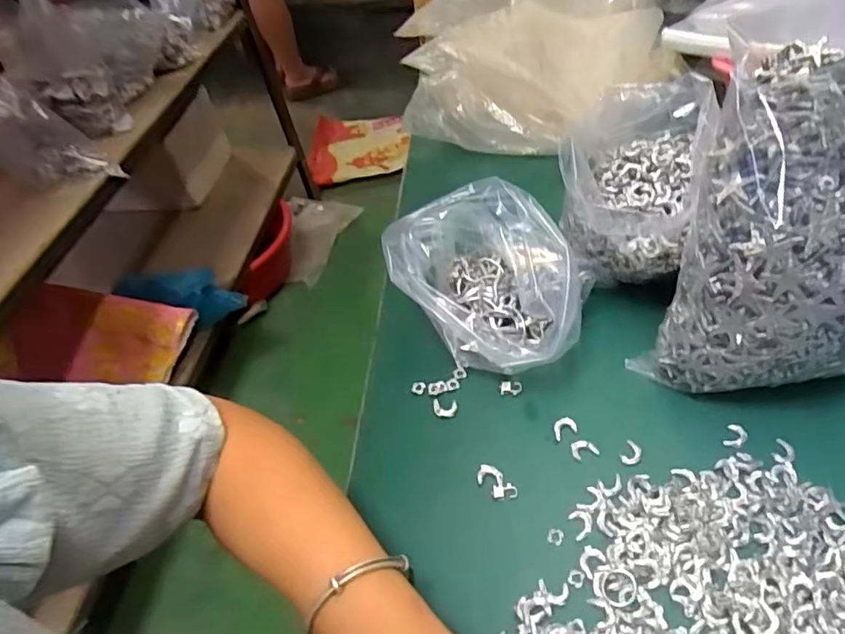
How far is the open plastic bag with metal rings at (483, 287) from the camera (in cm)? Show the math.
Edges: (445, 195), (533, 368)
Physical size ≈ 15.5 cm
Size in pixels = √((533 − 445)² + (368 − 195)²) = 194 px
Focal length ≈ 570 px
Distance from the camera = focal length × physical size / size in pixels = 570 × 15.5 / 194 = 45.5 cm
